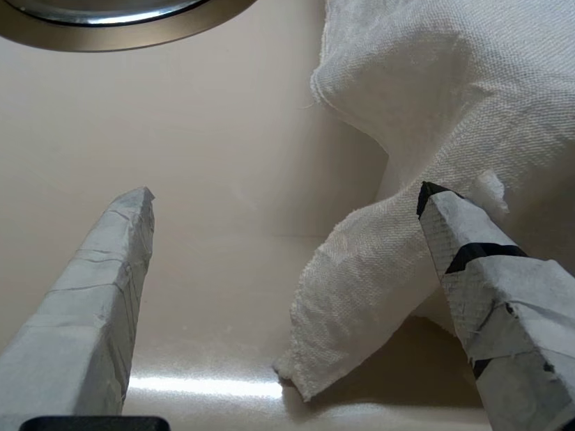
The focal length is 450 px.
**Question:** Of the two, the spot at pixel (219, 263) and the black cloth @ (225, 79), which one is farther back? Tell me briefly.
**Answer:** No black cloth in view, so I can't say.

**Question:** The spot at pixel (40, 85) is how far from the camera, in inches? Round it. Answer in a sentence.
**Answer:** The range from the camera to the spot at pixel (40, 85) is 13 inches.

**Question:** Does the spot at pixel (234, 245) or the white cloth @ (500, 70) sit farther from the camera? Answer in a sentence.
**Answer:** Between the spot at pixel (234, 245) and the white cloth @ (500, 70), the more distant from the lens is the spot at pixel (234, 245).

